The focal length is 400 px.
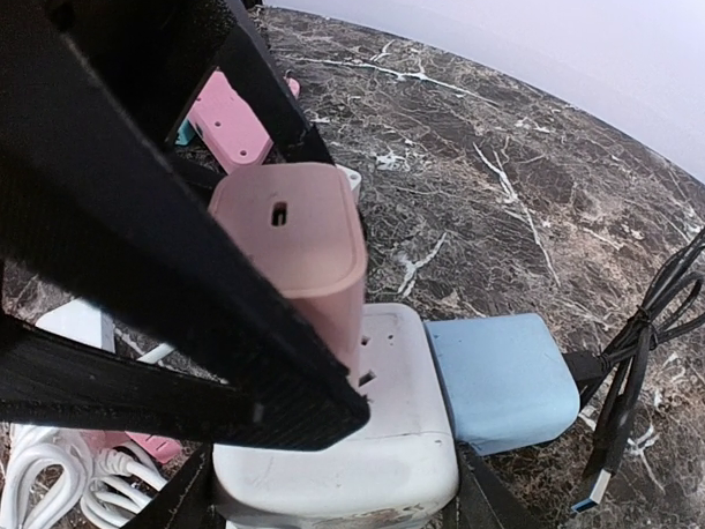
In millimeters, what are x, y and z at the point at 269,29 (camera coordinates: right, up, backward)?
(-124, 359, -522)

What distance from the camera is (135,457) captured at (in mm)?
224

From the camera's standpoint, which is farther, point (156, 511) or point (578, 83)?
point (578, 83)

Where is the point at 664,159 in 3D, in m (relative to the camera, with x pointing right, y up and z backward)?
(0.403, 0.133, -0.389)

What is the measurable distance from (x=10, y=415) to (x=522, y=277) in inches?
12.71

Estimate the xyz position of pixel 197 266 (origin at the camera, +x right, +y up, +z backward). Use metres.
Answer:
(-0.016, 0.000, -0.040)

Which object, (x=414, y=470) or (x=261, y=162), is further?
(x=261, y=162)

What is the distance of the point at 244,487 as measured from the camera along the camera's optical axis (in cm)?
7.1

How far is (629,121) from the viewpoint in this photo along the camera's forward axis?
0.420 meters

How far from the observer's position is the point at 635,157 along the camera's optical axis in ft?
1.264

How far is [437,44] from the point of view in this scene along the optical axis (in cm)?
51.2

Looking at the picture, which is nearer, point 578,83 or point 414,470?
point 414,470

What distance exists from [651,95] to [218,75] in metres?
0.534

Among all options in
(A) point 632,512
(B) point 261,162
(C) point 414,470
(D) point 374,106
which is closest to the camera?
(C) point 414,470

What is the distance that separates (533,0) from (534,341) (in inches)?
18.89

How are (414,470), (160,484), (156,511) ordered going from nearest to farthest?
(156,511) < (414,470) < (160,484)

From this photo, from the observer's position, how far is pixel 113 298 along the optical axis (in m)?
0.038

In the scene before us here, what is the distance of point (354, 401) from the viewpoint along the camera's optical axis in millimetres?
64

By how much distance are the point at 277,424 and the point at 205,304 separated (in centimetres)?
2.9

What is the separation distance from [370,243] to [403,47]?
1.083 feet

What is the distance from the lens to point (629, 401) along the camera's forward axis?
108 millimetres

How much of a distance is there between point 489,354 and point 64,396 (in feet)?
0.343

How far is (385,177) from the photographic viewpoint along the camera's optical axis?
1.171 feet
